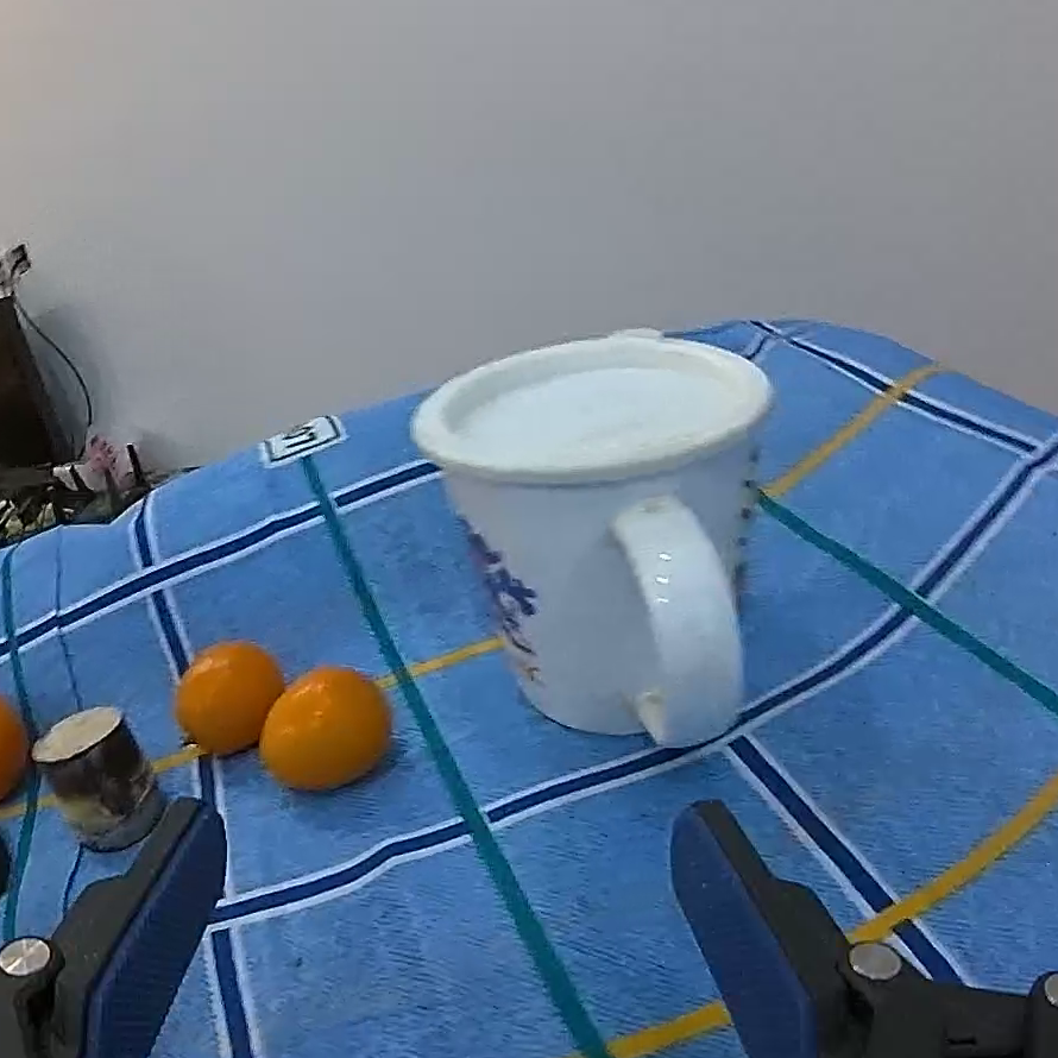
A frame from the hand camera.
(1) In this image, is the orange at pixel [327, 732] narrower than 2 centimetres?
A) Yes B) No
Solution: B) No
(2) distance from camera to the white mug?
A) 15.9 centimetres B) 34.4 centimetres
Solution: A) 15.9 centimetres
(3) which is nearer, the blue checked cloth or the orange at pixel [327, 732]
A) the blue checked cloth B) the orange
Solution: A) the blue checked cloth
